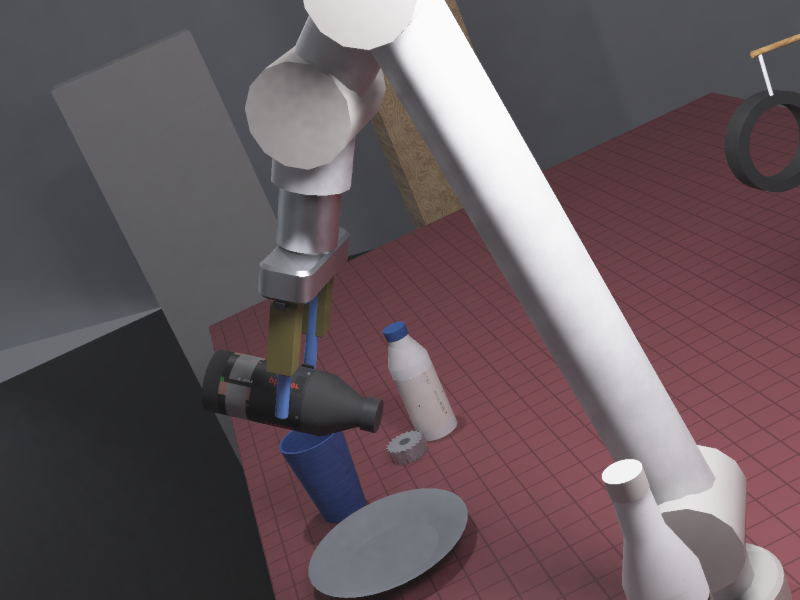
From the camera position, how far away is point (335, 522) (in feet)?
4.682

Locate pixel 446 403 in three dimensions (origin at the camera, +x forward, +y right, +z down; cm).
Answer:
(152.2, 6.0, 13.3)

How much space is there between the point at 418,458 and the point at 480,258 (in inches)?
25.69

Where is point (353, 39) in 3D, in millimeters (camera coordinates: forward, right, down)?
(832, -33, -184)

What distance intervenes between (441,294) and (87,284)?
162.33 inches

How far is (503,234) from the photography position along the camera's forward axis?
88.3 cm

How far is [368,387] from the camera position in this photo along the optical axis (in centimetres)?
175.7

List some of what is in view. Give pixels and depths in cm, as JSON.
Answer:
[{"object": "bottle", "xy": [418, 384], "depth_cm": 149.4}, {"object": "gear", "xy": [407, 447], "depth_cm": 149.1}]

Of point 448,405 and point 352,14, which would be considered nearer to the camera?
point 352,14

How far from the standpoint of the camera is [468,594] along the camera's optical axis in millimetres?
1192

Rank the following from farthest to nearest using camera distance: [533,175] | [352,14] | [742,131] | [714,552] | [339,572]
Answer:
[339,572] → [742,131] → [714,552] → [533,175] → [352,14]

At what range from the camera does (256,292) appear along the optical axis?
10.956 ft

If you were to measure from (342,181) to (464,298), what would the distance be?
1.004 meters

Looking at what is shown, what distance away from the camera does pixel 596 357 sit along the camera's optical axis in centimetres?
90.9

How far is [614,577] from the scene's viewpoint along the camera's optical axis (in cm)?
112.6

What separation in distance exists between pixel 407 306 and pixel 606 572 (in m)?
0.919

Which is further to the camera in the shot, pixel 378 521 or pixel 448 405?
pixel 448 405

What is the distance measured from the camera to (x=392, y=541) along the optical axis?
1.332 meters
